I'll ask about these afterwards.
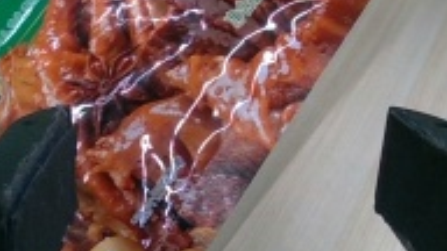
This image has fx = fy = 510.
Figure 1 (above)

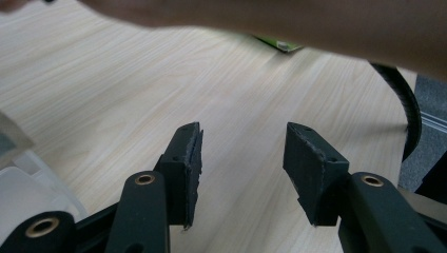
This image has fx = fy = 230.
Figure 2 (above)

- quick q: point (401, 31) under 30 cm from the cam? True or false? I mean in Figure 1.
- true
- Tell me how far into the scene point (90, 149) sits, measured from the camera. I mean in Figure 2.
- 20.3 cm
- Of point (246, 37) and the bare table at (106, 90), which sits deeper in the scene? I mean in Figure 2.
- point (246, 37)
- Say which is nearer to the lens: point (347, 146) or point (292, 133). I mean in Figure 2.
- point (292, 133)
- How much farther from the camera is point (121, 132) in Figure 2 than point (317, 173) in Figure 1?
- 3.5 cm
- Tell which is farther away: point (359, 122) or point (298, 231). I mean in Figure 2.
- point (359, 122)
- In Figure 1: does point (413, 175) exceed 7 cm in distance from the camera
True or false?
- true
